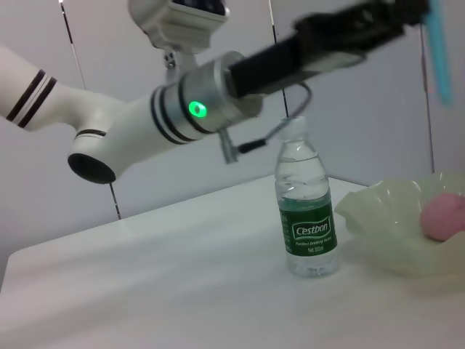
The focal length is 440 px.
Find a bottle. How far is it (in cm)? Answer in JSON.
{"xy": [302, 183], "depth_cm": 47.1}
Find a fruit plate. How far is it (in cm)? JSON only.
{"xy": [381, 214], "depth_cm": 57.6}
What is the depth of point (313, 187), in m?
0.47
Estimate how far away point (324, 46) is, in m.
0.33
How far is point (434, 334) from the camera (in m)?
0.37
